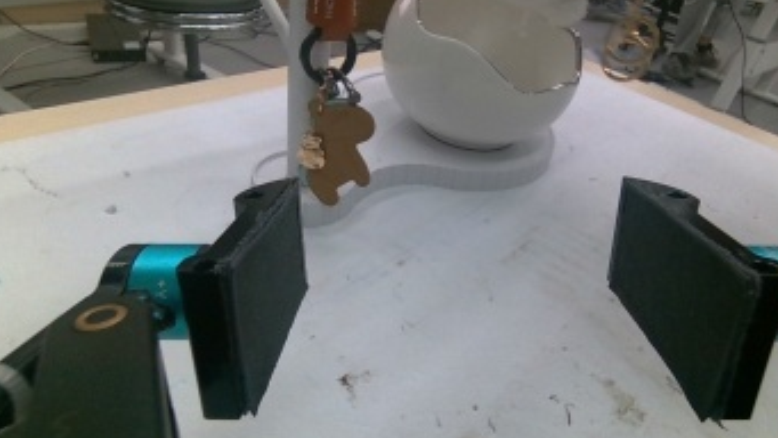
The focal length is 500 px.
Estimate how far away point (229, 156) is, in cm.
30.7
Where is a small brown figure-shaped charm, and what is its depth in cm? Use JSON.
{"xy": [343, 128], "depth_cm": 23.5}
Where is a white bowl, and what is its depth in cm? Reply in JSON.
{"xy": [484, 65], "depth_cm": 27.6}
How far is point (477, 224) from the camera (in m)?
0.293
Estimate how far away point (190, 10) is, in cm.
89.8
